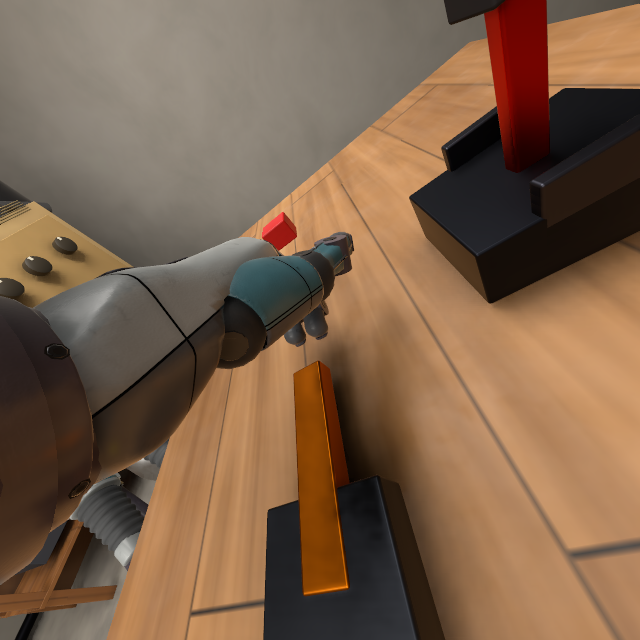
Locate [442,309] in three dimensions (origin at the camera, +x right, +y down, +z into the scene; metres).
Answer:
(0.097, -0.008, 0.199)

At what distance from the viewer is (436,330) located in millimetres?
192

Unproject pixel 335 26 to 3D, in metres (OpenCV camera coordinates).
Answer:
(0.086, -1.630, 1.392)

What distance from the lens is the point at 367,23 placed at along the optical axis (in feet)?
4.585

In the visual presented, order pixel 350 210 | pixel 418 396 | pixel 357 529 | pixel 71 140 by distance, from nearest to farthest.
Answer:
pixel 357 529 → pixel 418 396 → pixel 350 210 → pixel 71 140

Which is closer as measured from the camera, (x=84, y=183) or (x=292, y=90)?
(x=292, y=90)

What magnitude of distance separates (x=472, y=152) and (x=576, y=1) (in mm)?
2479

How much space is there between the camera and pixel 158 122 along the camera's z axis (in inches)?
62.24

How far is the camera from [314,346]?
0.264 m

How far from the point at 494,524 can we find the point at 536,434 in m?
0.048

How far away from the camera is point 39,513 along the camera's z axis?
4.5cm

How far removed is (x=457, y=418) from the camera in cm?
15.1

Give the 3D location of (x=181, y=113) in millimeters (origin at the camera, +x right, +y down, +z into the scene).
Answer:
(-865, -1289, 1564)

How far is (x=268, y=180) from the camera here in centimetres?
187.1

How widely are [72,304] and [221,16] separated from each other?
82.17 inches

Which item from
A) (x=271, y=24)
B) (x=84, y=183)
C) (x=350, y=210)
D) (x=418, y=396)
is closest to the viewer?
(x=418, y=396)

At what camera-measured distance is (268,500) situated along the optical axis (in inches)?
7.67

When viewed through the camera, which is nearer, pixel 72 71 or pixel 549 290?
pixel 549 290

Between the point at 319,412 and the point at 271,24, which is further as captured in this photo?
the point at 271,24

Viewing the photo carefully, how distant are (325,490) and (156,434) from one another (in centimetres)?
10.9

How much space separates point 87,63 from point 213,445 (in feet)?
7.337

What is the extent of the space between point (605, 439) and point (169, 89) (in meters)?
2.225

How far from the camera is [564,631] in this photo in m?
0.093
